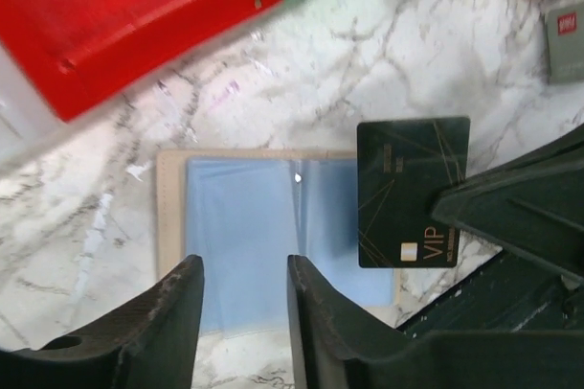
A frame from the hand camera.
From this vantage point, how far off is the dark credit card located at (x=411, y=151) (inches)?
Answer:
8.1 inches
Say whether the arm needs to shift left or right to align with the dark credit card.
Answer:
right
